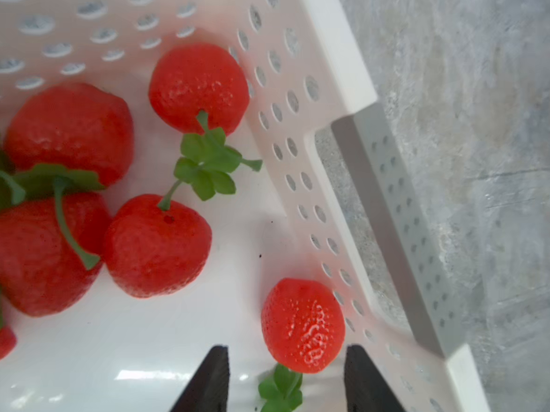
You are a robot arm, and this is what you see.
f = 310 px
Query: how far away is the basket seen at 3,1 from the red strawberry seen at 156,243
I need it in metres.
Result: I'd say 0.076 meters.
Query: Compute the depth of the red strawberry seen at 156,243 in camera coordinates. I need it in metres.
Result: It's about 0.114 meters away.
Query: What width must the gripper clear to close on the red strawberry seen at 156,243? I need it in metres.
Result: Something like 0.036 meters.
